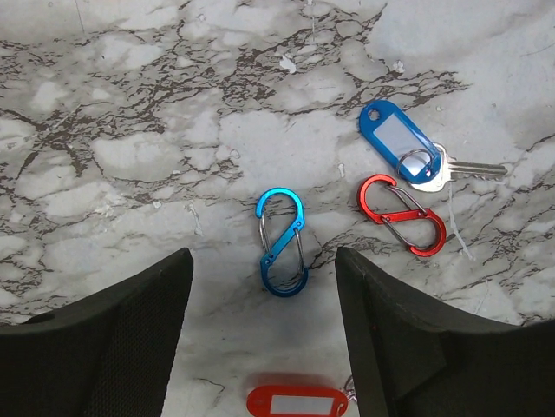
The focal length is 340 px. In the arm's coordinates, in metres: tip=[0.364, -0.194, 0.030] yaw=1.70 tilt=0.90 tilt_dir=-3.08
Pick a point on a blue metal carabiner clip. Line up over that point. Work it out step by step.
Blue metal carabiner clip: at (282, 243)
Where the gripper would land: (262, 252)
Gap right in the picture ≈ 0.009 m
Gap up in the picture ≈ 0.005 m
Picture right, in the arm's axes = (cos(yaw), sin(yaw)) = (cos(1.70), sin(1.70)) = (-0.129, 0.992)
Picture up, in the arm's axes = (-sin(yaw), cos(yaw)) = (-0.992, -0.129)
Move = gap right * picture right + gap up * picture up = 0.009 * (-0.129, 0.992) + 0.005 * (-0.992, -0.129) = (-0.006, 0.008) m
Goal = tip + move = (0.364, -0.194) + (-0.006, 0.008) = (0.358, -0.186) m
Distance to move = sqrt((-0.006)^2 + 0.008^2) = 0.010 m
Lined up already (within 0.02 m)? 0.010 < 0.02, so yes
